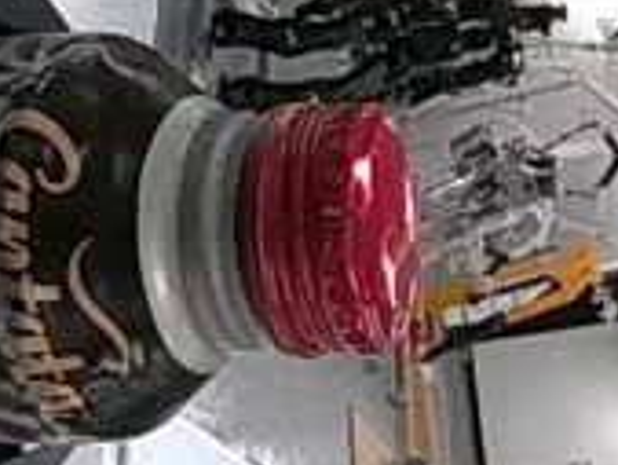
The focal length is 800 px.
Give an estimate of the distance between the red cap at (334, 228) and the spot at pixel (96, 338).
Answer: 4.0 centimetres
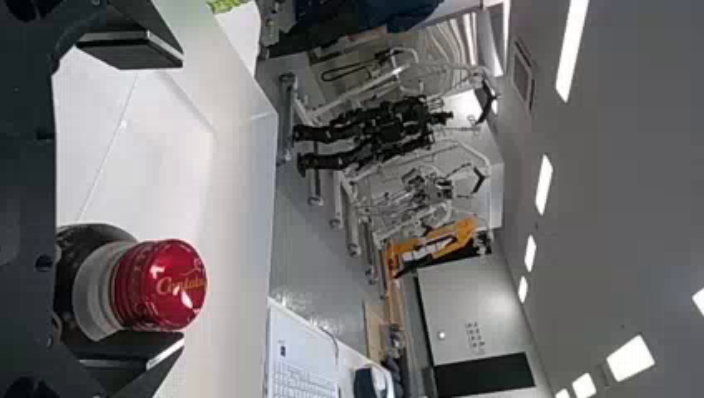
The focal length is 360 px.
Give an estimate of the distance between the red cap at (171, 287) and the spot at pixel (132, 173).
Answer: 22.4 centimetres
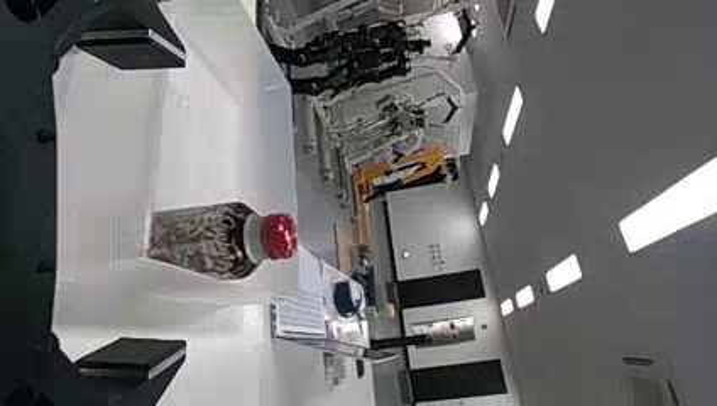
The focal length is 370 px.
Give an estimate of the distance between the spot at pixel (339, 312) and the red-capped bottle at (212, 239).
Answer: 111.4 centimetres
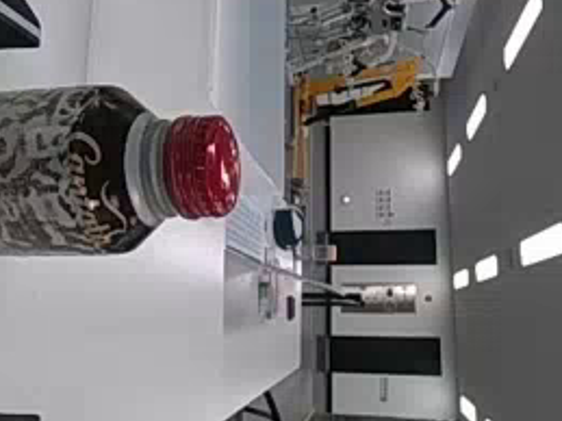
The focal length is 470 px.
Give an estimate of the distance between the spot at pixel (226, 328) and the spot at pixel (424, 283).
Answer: 717.0 centimetres
